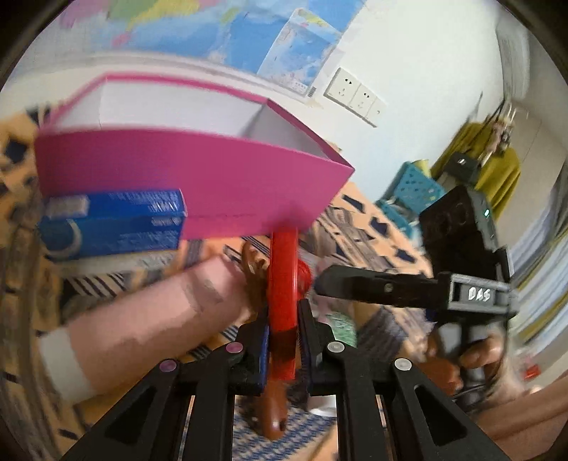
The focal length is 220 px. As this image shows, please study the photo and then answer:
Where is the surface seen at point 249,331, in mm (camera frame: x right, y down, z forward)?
(-16, 37, 94)

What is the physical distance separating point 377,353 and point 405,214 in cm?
84.3

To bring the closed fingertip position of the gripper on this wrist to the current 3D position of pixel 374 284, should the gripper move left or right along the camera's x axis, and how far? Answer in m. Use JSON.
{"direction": "right", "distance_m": 0.052}

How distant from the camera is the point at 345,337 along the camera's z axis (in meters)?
0.154

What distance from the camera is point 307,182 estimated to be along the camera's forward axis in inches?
8.12

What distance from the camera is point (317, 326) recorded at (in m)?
0.098

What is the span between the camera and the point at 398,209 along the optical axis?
883 mm

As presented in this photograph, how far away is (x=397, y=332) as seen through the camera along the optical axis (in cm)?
22.7

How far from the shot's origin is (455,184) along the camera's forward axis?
2.957ft

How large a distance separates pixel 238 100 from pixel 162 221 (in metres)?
0.300

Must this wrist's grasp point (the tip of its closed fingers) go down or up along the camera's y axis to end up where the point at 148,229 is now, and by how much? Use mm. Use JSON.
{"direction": "up", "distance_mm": 48}

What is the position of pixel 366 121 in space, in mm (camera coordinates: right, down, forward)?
(242, -381, 536)

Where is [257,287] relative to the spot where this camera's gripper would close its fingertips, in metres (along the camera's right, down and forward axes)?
(-0.021, -0.006, 0.033)

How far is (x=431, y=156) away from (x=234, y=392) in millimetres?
1248

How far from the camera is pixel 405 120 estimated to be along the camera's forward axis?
0.591 metres

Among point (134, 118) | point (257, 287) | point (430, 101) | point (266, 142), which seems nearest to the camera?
point (257, 287)

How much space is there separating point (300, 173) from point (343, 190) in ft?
1.050

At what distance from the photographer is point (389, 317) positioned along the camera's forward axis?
0.242 m

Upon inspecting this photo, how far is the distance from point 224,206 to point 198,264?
0.054 m

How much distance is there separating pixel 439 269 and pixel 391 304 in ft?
0.340

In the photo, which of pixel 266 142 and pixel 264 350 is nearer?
pixel 264 350

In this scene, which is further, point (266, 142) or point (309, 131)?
point (266, 142)

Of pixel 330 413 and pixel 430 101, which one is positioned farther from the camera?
pixel 430 101

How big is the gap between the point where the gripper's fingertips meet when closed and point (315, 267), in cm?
12.3

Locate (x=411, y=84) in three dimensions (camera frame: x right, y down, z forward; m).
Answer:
(0.413, -0.539, 0.465)

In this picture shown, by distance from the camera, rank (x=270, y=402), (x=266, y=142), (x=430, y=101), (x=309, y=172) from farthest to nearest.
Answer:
(x=430, y=101) > (x=266, y=142) > (x=309, y=172) > (x=270, y=402)

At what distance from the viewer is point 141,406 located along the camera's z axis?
46mm
